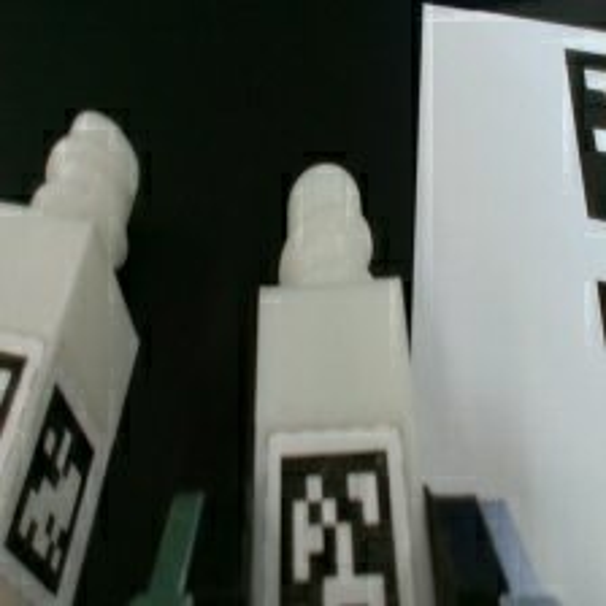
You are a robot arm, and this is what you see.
[request] camera to the point at x=93, y=152 distance pls
Measure in centimetres.
[reply] 11.7 centimetres
[request] camera to the point at x=545, y=90 distance pls
Measure in centimetres.
[reply] 15.4 centimetres
[request] camera to the point at x=4, y=523 distance pls
Measure in centimetres.
[reply] 7.9 centimetres
[request] camera to the point at x=77, y=280 distance pls
Measure in centimetres.
[reply] 9.6 centimetres
